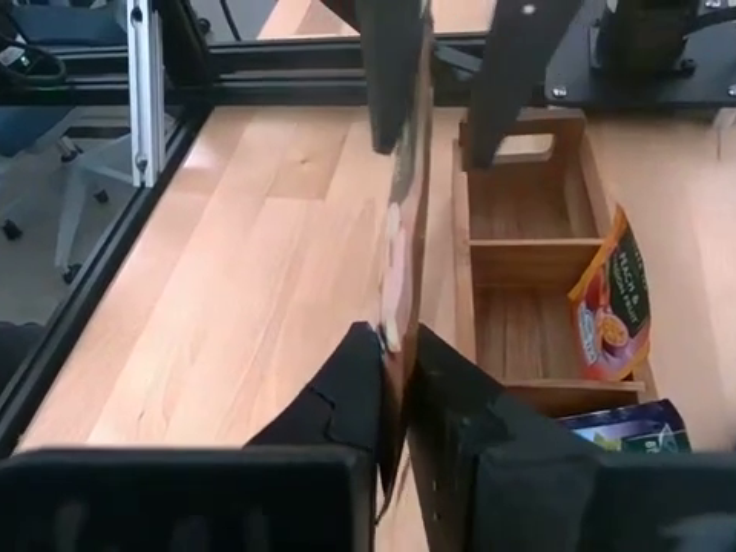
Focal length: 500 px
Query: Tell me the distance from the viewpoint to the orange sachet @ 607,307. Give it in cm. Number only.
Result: 22.6
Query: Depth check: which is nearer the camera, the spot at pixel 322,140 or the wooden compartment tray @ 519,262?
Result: wooden compartment tray @ 519,262
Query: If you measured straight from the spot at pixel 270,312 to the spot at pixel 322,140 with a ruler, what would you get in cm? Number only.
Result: 16.3
